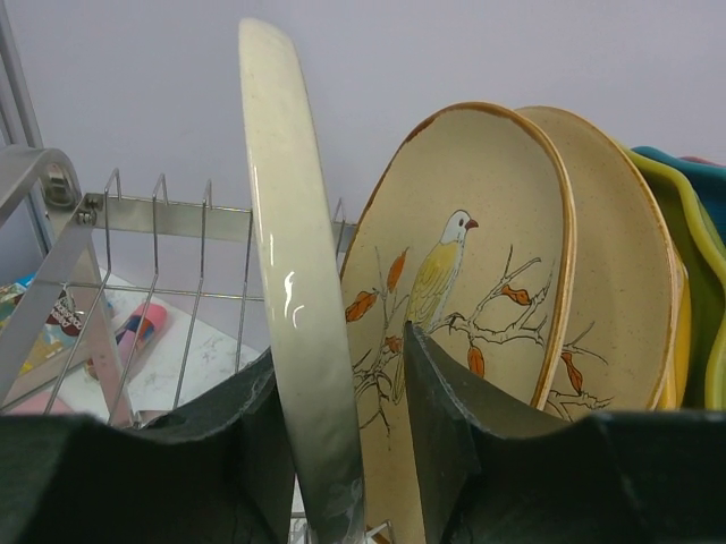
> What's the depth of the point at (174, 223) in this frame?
28.2 cm
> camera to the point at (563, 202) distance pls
13.9 cm
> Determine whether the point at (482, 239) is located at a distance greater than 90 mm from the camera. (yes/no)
yes
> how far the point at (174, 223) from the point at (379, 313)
14.3 cm
